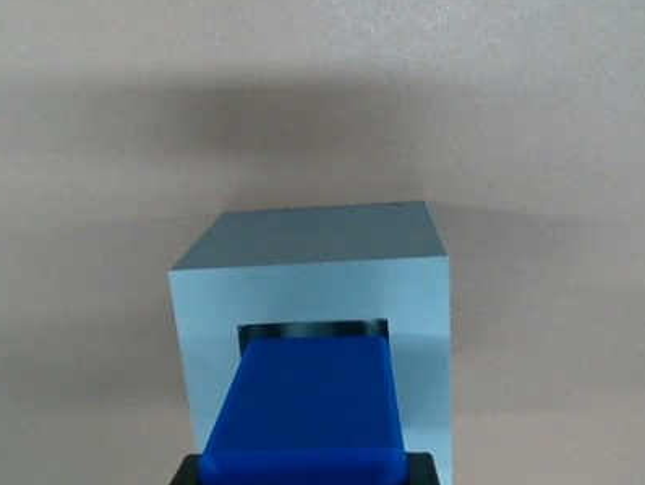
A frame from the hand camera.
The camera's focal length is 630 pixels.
The distance from the camera to the spot at pixel (x=31, y=453) is 31.8 centimeters.
The distance from the camera to the spot at pixel (x=247, y=326) is 20.6 centimeters.
The distance from the camera to the spot at pixel (x=75, y=164) is 27.5 centimeters.
The distance from the camera to the spot at pixel (x=470, y=328) is 28.3 centimeters.
